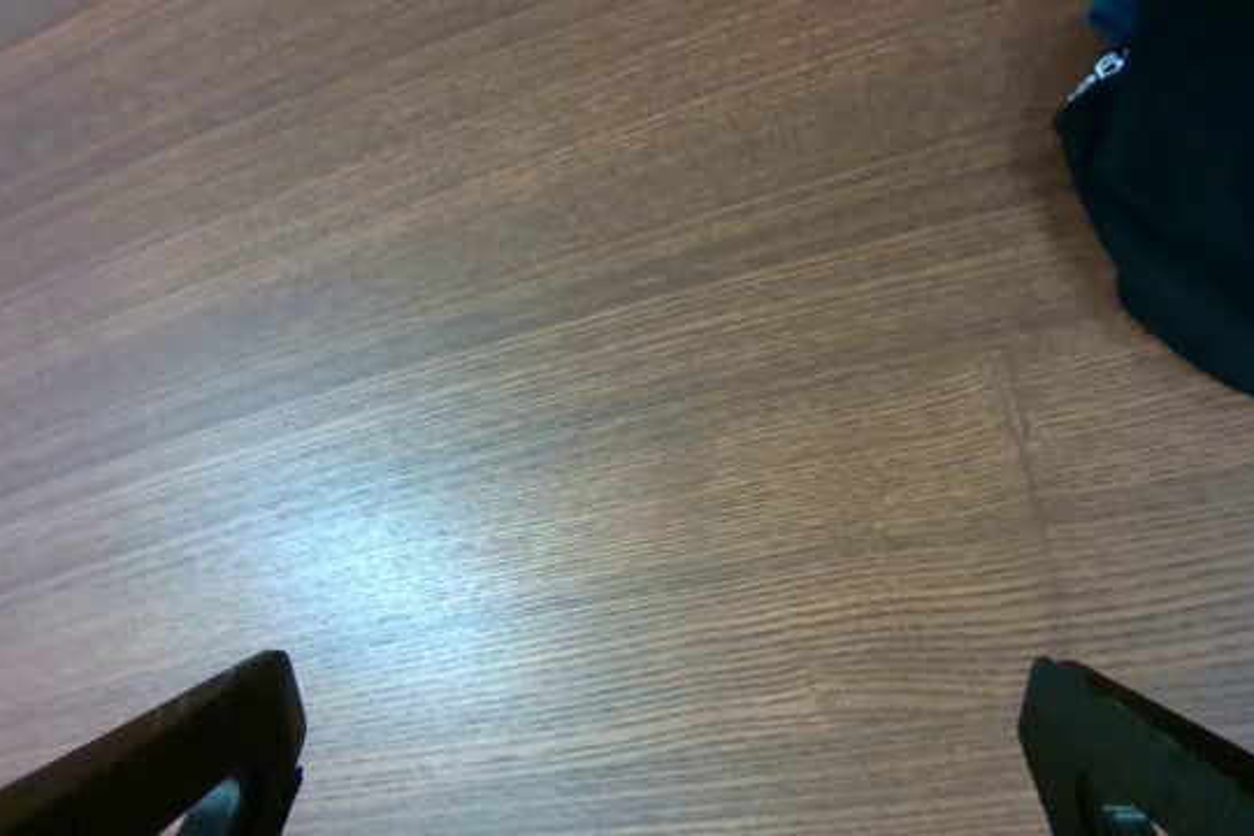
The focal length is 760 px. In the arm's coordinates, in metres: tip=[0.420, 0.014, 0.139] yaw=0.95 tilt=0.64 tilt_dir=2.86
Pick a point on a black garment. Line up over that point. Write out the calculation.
Black garment: pixel (1245, 142)
Going straight down, the gripper lands at: (790, 604)
Error right in the picture ≈ 0.127 m
Error up in the picture ≈ 0.125 m
Picture right, in the arm's axes = (cos(yaw), sin(yaw)) = (cos(0.95), sin(0.95)) = (0.582, 0.813)
Picture up, in the arm's axes = (-sin(yaw), cos(yaw)) = (-0.813, 0.582)
Move = error right × picture right + error up × picture up = 0.127 × (0.582, 0.813) + 0.125 × (-0.813, 0.582) = (-0.028, 0.176) m
Target = tip + move = (0.420, 0.014) + (-0.028, 0.176) = (0.392, 0.190) m
Distance to move = √((-0.028)² + 0.176²) = 0.178 m
Lined up before moving (within 0.02 m)? 0.178 ≥ 0.02, so no
